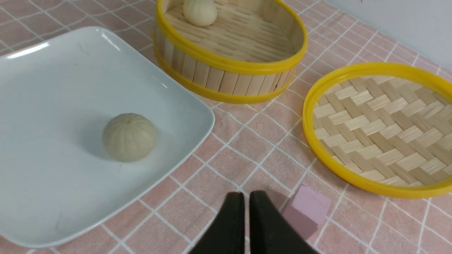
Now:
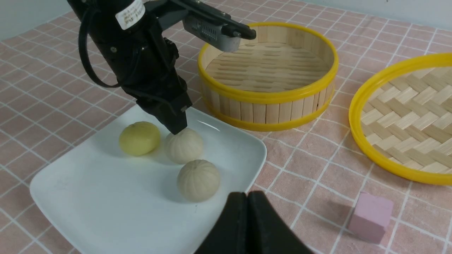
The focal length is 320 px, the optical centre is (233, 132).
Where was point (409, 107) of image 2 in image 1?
[361, 109]
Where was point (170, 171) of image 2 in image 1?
[97, 119]
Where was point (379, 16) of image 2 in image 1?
[350, 14]
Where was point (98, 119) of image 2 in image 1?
[19, 37]
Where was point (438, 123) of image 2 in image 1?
[384, 132]
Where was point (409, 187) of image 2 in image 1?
[345, 188]
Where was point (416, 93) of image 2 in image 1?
[371, 97]
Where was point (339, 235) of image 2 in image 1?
hidden
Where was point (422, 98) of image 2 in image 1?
[375, 104]
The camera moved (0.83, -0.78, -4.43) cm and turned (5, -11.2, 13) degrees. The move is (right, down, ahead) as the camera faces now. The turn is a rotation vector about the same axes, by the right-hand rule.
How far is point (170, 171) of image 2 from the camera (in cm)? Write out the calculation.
In image 1: (97, 119)
Lens distortion: small
With the camera's turn undone = (97, 119) rotated by (-5, 11.2, -13) degrees = (169, 169)
Parallax in y = 169 − 171 = -2 px, too small to triangulate
Depth by eye ≈ 43.1 cm
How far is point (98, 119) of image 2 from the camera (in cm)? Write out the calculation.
In image 1: (19, 37)
Lens distortion: small
With the camera's turn undone = (19, 37) rotated by (-5, 11.2, -13) degrees = (91, 112)
Parallax in x = 91 − 98 = -7 px, too small to triangulate
Depth by eye ≈ 53.0 cm
